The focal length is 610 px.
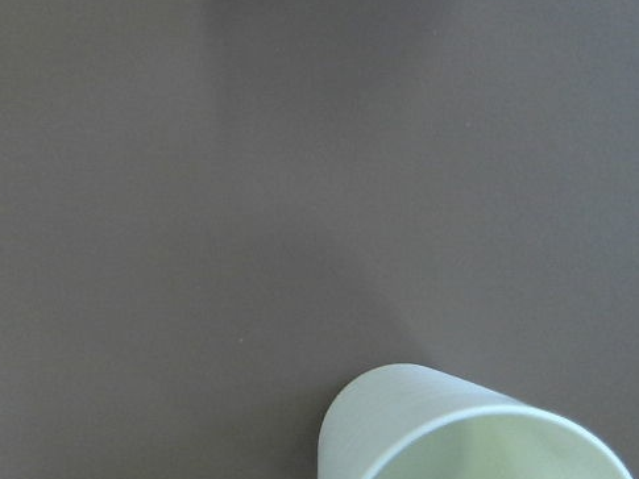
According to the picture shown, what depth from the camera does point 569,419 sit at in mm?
227

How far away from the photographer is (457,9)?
21.9cm

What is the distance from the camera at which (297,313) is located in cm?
21.7

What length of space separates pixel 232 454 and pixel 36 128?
0.436 feet

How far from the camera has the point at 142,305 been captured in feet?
0.697

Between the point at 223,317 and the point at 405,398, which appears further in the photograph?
the point at 223,317

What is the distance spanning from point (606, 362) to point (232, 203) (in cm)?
14.7

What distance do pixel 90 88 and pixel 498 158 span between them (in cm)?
14.6

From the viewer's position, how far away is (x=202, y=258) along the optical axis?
21.4cm

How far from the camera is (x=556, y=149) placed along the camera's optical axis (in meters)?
0.224

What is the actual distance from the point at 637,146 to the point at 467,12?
0.079 meters

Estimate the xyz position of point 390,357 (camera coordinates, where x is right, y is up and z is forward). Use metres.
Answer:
(0.025, -0.042, 0.221)

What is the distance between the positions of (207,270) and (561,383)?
0.134m

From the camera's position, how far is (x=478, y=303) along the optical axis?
22.3 centimetres

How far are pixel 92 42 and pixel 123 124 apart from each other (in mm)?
30

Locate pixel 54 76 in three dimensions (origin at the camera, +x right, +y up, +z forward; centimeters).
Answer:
(-9.2, 5.6, 20.7)

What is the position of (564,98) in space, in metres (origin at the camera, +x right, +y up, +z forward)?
(0.088, 0.051, 0.223)

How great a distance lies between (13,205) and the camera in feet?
0.680

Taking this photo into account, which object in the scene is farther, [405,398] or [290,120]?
[290,120]

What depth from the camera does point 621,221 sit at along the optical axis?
0.227 metres
